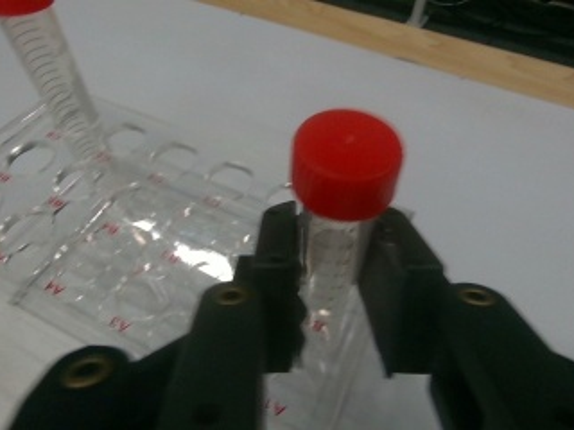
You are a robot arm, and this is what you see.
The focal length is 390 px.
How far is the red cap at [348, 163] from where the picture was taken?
59 millimeters, roughly.
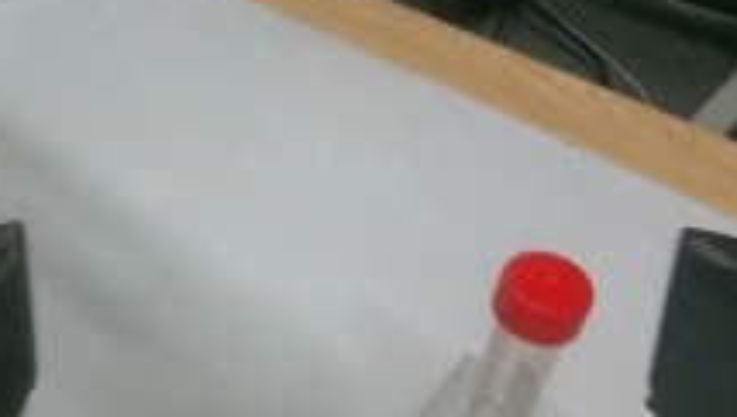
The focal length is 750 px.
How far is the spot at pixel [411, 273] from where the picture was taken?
346 millimeters, roughly.
